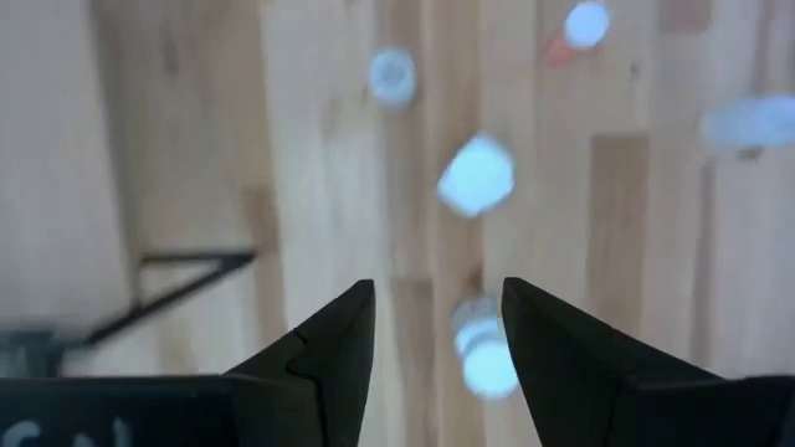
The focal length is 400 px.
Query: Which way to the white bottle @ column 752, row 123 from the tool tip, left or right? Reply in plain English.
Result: Relative to my fingers, the white bottle @ column 752, row 123 is on my right.
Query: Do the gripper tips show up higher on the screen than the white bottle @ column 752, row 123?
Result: No.
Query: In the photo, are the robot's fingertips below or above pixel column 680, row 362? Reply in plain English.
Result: The robot's fingertips appear above pixel column 680, row 362 in the photo.
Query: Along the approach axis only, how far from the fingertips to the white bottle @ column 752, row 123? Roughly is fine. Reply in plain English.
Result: Moving straight along its axis, the tool tip reaches the level of the white bottle @ column 752, row 123 after 0.18 meters.
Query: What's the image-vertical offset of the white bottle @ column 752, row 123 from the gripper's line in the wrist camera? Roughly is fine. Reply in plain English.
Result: The vertical component of the white bottle @ column 752, row 123's offset from the gripper axis, in the wrist image, is 0.03 meters up.
